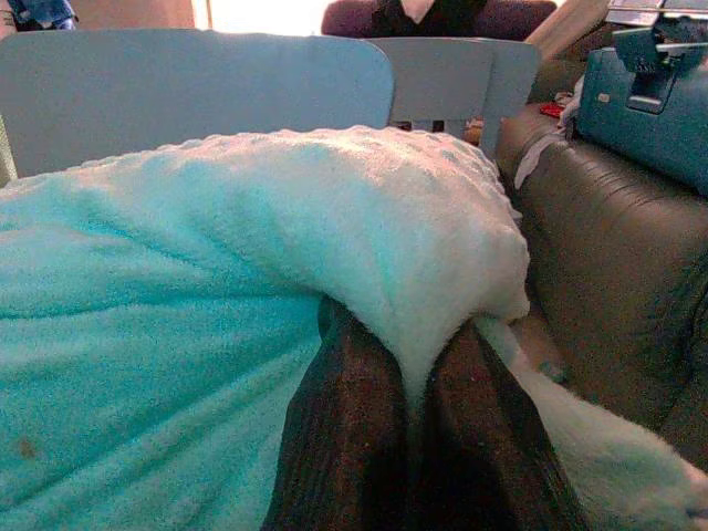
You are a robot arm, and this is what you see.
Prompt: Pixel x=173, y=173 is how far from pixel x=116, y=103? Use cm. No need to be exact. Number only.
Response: 37

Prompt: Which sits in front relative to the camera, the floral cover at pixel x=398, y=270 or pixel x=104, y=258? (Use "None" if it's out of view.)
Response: None

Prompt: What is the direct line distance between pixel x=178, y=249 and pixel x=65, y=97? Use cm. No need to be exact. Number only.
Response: 42

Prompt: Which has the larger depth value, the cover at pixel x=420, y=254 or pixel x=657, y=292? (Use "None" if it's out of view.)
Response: pixel x=657, y=292

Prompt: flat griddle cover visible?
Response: no

